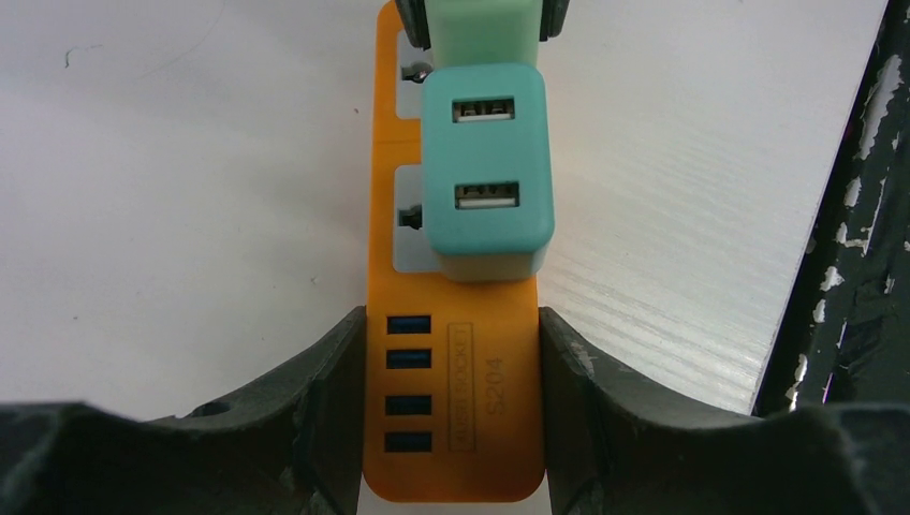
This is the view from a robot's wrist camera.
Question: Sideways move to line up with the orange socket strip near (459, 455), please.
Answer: right 0.1 cm

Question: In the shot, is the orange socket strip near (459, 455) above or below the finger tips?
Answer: below

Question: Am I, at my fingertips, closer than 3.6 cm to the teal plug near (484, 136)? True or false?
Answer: false

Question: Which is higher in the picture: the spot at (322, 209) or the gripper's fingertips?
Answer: the spot at (322, 209)

